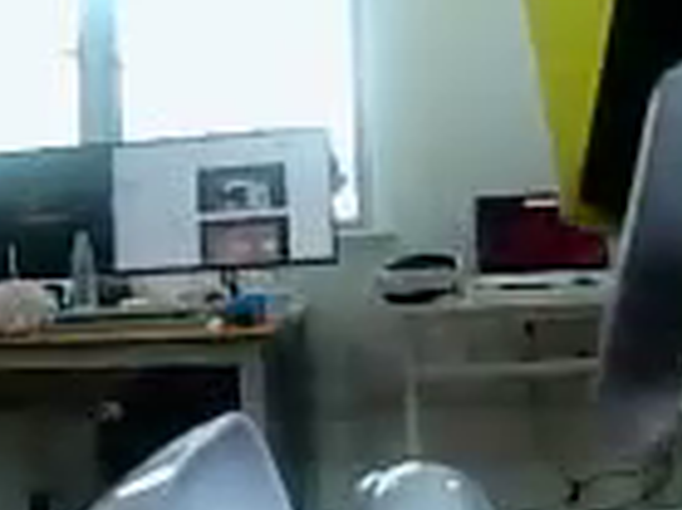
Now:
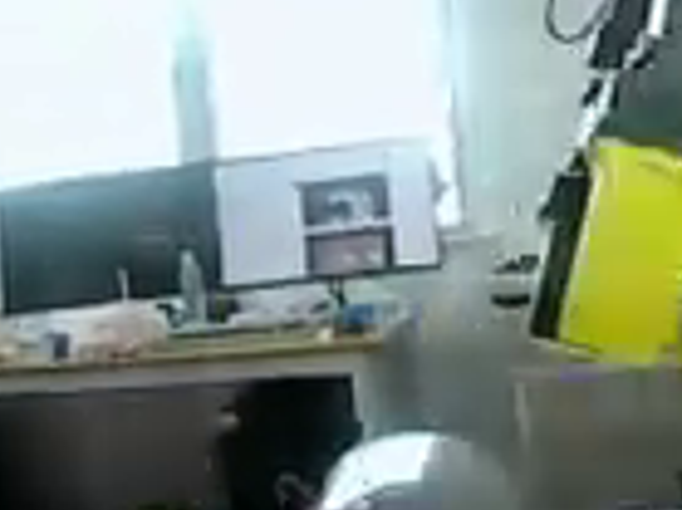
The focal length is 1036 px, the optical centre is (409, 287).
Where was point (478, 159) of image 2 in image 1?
[378, 153]
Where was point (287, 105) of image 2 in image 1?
[190, 89]
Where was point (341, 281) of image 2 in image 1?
[233, 271]
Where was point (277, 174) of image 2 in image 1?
[175, 158]
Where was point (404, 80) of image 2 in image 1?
[309, 71]
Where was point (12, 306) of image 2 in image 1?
out of view
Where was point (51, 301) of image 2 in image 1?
out of view
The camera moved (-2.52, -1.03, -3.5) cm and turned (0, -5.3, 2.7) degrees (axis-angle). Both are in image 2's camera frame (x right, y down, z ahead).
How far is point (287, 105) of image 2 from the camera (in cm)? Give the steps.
In image 1: (190, 89)
Lens distortion: small
Corrected for the turn = (190, 89) rotated by (0, 5.3, -2.7) degrees = (280, 100)
Shift in x = 280 - 287 = -7 px, too small to triangulate
Depth ≈ 293.3 cm
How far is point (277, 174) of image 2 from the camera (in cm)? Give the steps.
In image 1: (175, 158)
Lens distortion: small
Corrected for the turn = (175, 158) rotated by (0, 5.3, -2.7) degrees = (268, 169)
Shift in x = 268 - 277 = -9 px, too small to triangulate
Depth ≈ 255.3 cm
